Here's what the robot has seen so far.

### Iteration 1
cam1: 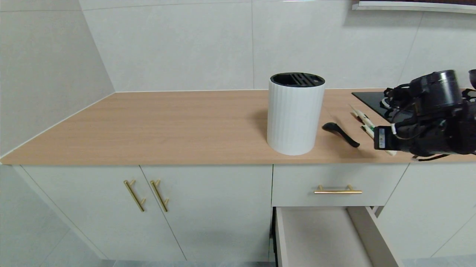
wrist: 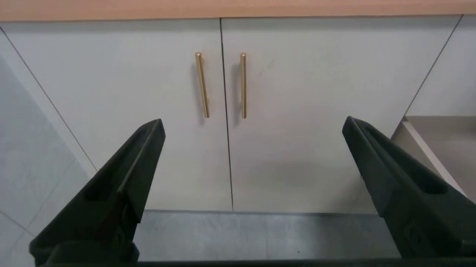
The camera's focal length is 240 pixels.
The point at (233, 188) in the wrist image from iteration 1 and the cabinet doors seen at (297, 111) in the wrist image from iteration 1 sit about 0.356 metres from each other.

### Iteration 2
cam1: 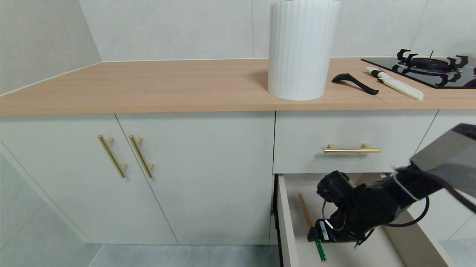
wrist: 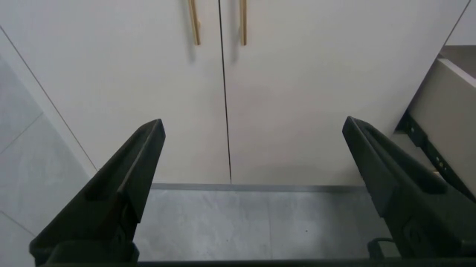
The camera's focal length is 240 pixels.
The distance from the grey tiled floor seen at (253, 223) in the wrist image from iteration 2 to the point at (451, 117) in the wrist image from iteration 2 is 0.603 metres.

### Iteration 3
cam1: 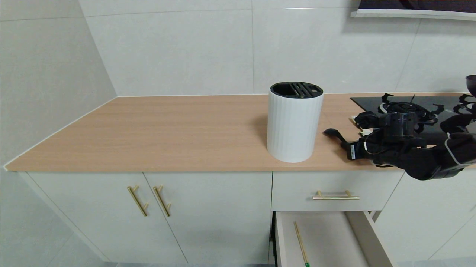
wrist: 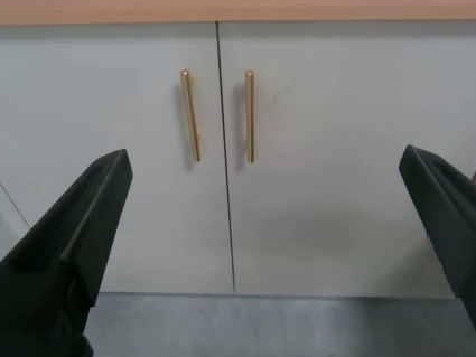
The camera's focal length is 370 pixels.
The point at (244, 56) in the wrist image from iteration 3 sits 0.464 metres from the camera.
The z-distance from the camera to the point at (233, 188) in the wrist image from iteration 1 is 0.789 metres.
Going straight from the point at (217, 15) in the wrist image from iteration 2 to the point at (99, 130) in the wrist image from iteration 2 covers 0.427 metres.
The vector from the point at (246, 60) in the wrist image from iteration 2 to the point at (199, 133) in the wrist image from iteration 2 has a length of 0.234 metres.
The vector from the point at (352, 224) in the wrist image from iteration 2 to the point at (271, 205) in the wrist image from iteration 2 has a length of 0.269 metres.
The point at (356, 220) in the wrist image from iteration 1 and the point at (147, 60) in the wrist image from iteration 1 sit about 0.964 metres from each other.
